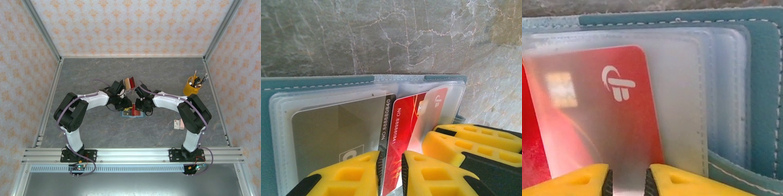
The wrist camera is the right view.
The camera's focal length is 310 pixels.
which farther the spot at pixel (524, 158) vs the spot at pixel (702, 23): The spot at pixel (524, 158)
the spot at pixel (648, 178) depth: 9 centimetres
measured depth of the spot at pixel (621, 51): 8 centimetres
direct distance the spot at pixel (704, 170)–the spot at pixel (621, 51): 4 centimetres
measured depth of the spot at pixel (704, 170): 9 centimetres
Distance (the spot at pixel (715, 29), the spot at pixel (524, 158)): 7 centimetres
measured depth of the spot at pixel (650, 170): 9 centimetres
